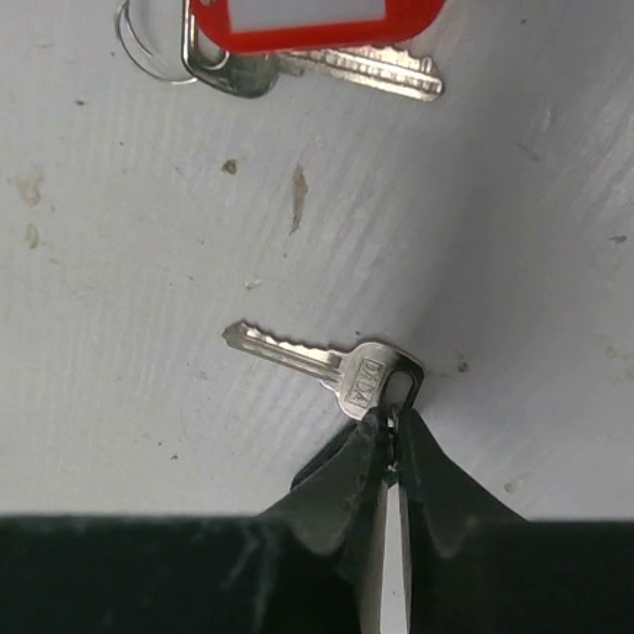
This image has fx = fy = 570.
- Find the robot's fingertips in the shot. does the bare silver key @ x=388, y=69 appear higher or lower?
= higher
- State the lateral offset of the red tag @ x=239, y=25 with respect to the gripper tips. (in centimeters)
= 2.9 left
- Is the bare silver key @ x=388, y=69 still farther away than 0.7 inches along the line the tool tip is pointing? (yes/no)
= yes
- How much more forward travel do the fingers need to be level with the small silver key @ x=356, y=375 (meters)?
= 0.010
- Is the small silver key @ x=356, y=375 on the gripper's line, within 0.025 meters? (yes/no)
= yes
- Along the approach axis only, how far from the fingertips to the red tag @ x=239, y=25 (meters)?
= 0.034
